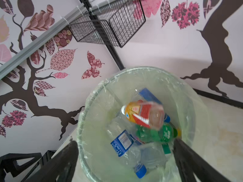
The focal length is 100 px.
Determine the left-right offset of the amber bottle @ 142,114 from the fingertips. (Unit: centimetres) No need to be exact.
5 cm to the right.
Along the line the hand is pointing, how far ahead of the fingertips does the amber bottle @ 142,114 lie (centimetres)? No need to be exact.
14 cm.
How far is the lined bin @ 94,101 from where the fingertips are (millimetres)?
235 mm.
